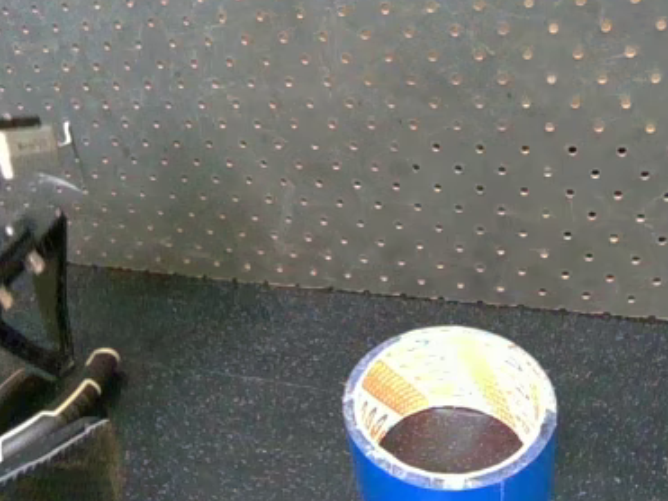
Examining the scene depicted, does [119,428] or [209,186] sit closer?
[119,428]

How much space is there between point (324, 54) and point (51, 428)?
25.6 centimetres

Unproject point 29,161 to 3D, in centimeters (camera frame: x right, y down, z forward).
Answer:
(-15.5, -4.6, 32.0)

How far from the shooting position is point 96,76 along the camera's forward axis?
1.369 ft

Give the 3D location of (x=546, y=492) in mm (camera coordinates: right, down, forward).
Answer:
(90, 102, 241)

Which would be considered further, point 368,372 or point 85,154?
point 85,154

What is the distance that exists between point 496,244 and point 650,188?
0.311 feet

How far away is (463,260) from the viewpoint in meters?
0.372

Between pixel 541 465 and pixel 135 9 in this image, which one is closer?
pixel 541 465

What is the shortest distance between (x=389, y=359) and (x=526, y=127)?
0.153m

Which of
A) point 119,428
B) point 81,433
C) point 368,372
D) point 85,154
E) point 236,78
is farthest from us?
point 85,154

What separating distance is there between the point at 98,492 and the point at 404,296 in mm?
316

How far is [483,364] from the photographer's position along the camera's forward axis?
28.4 centimetres

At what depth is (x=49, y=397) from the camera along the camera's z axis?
0.366 meters

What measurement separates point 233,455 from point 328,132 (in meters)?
0.195

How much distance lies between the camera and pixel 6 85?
450 mm

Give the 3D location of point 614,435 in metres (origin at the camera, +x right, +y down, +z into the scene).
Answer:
(0.137, 0.090, 0.275)

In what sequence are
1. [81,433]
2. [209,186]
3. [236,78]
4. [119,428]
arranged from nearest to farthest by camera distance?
[81,433] < [119,428] < [236,78] < [209,186]

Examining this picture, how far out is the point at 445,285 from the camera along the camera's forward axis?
0.385 m

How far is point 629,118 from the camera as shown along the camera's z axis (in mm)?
302

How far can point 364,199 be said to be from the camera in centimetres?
38.1

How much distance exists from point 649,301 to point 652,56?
5.63 inches

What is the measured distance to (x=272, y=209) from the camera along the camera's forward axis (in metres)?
0.410
